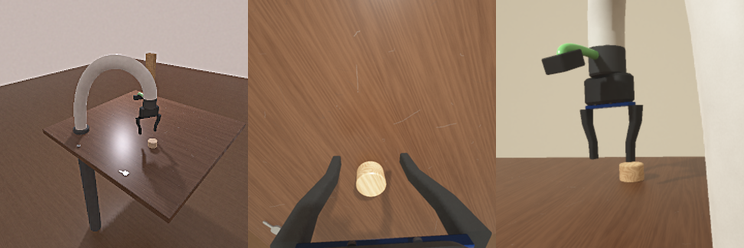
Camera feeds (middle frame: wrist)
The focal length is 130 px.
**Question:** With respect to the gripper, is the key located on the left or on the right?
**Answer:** left

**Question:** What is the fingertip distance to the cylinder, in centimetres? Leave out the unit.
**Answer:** 4.6

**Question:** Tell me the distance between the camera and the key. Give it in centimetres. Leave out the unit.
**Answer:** 25.6

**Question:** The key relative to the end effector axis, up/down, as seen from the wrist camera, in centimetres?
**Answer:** 18.4 down

